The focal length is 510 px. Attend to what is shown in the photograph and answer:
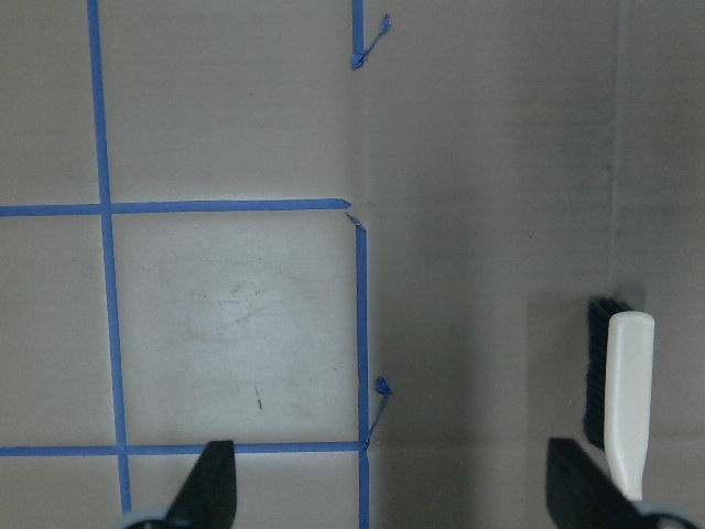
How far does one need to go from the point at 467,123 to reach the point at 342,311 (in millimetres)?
211

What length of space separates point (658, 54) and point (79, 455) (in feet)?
2.20

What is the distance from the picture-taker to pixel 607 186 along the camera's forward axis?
47.9 centimetres

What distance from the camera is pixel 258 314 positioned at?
0.49 metres

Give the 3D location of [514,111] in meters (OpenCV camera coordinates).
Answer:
(0.148, -0.143, 0.472)

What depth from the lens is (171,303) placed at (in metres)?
0.49

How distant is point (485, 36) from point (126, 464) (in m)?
0.53

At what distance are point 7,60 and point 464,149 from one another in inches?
16.88

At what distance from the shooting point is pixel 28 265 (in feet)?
1.59

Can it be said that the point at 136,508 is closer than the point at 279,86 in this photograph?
No

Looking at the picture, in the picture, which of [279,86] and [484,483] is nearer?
[279,86]

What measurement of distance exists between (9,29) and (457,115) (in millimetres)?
418

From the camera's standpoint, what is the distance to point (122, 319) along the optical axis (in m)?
0.49

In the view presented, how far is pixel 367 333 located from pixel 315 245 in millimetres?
98

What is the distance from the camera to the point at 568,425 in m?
0.50

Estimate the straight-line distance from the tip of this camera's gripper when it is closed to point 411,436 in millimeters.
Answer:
363

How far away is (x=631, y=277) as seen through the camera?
48.8 cm

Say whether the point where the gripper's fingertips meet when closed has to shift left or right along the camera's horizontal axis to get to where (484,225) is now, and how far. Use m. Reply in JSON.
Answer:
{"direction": "right", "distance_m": 0.109}

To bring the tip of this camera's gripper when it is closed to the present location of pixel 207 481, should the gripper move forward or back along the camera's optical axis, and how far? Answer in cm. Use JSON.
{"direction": "back", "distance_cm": 3.9}

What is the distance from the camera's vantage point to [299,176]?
478 millimetres

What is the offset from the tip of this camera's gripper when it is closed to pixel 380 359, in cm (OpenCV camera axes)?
(1.2, 3.3, 33.6)

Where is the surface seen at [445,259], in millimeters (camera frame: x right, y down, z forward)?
(86, -7, 486)

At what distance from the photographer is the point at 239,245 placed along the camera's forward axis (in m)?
0.48

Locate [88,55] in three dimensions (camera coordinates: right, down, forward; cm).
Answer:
(-24.4, -19.3, 46.6)
